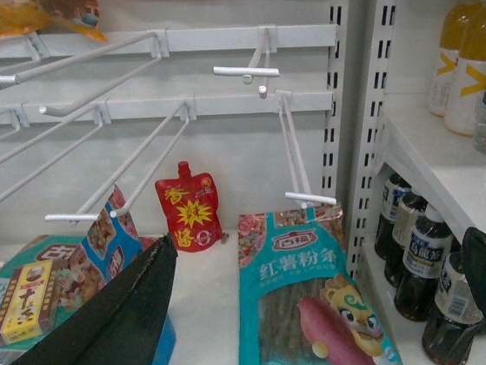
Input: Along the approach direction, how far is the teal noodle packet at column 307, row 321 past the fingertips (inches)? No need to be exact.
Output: 8
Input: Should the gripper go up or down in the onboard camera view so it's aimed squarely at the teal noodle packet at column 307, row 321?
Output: down
